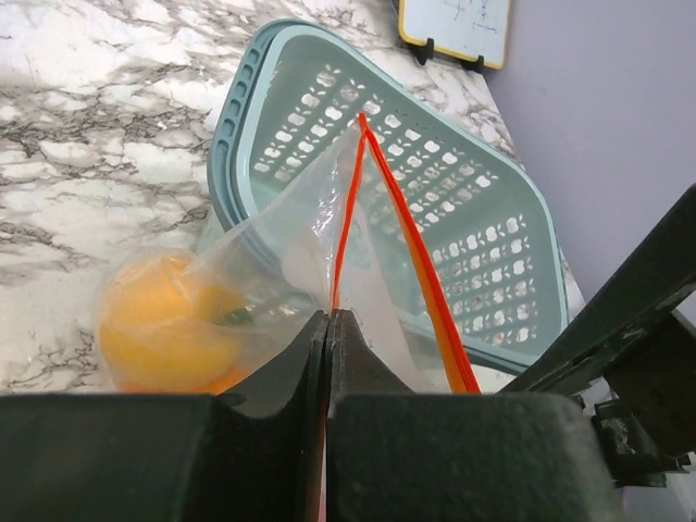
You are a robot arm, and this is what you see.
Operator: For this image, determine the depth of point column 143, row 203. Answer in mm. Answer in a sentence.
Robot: In camera coordinates, point column 143, row 203 has a depth of 355 mm.
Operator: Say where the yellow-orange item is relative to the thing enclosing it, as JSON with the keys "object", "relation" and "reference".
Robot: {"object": "yellow-orange item", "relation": "in", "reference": "clear plastic bag"}
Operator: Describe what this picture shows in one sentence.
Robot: A black gripper holds a clear plastic bag with an orange-red zip strip and something yellow-orange inside, in front of nested pale teal baskets on a marble-patterned surface.
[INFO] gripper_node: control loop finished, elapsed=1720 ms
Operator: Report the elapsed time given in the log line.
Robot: 1720 ms
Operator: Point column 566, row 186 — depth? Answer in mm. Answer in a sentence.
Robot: The range from the camera to point column 566, row 186 is 774 mm.
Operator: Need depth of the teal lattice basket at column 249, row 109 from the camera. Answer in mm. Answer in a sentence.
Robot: From where the picture was taken, the teal lattice basket at column 249, row 109 is about 224 mm away.
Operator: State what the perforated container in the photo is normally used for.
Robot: Holding or storing items
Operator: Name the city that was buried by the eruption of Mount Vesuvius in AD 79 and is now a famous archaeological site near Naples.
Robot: The city was Pompeii.
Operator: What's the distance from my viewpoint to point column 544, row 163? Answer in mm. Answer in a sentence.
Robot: From where the picture was taken, point column 544, row 163 is about 799 mm away.
